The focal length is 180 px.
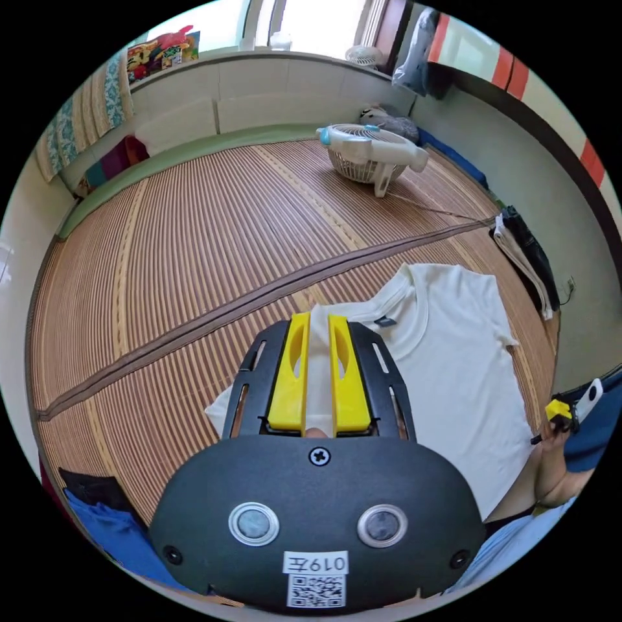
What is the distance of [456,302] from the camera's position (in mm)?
419

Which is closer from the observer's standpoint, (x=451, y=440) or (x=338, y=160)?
(x=451, y=440)

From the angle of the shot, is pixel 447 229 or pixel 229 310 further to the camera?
pixel 447 229

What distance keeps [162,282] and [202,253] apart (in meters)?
0.126

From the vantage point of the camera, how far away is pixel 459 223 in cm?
62.6

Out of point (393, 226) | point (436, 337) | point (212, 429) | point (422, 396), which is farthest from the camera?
point (393, 226)

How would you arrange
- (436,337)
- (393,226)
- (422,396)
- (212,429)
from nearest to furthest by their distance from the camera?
(212,429)
(422,396)
(436,337)
(393,226)

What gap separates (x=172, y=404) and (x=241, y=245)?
15.41 inches

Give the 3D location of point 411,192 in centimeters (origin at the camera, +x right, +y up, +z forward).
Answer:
(46.2, 58.6, 66.8)

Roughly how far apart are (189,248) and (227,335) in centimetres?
28.4

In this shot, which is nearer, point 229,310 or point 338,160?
point 229,310

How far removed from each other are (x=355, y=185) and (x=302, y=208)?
322 mm

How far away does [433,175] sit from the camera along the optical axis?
2.770ft

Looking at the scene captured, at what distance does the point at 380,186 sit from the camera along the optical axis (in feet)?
1.893

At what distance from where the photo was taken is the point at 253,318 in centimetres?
34.9

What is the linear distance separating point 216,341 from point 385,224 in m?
0.586

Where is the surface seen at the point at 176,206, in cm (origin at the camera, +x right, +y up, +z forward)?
(-48.6, 39.4, 46.7)

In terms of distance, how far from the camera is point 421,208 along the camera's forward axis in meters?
0.619

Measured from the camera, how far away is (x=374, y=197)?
605 mm

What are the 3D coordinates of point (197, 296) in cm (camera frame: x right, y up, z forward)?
(-25.7, 4.7, 35.7)

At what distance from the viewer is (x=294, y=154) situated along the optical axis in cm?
70.3

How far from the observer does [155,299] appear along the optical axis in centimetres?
34.0

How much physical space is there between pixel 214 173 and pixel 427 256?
88.2cm
